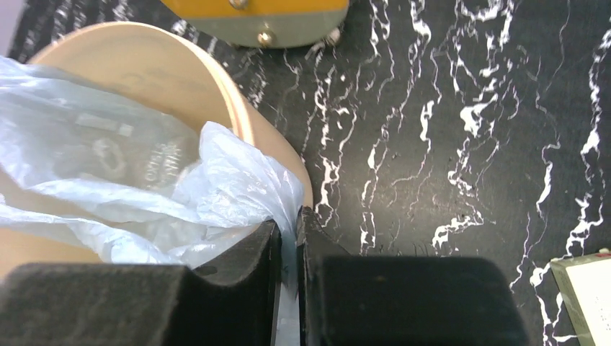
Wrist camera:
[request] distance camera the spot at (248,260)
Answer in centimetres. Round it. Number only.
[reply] 8
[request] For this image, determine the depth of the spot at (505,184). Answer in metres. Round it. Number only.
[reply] 0.36
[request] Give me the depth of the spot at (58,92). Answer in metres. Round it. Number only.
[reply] 0.25
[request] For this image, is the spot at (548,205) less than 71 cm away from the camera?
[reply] yes
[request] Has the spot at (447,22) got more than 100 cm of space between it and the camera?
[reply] no
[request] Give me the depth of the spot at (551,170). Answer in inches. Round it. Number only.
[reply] 14
